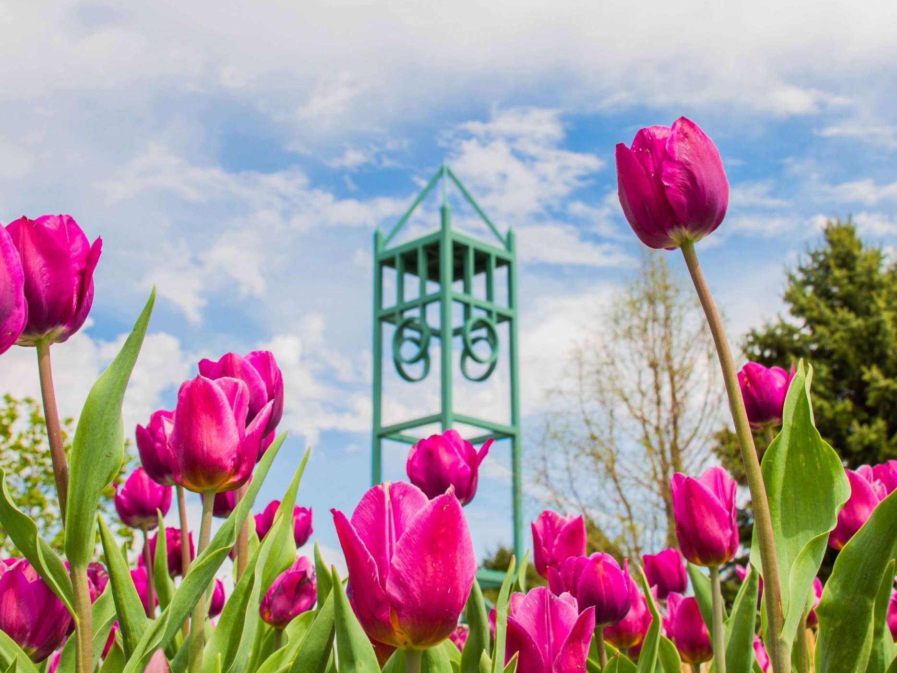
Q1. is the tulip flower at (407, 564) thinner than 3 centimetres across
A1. No.

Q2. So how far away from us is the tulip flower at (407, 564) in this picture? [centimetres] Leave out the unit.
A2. 57.5

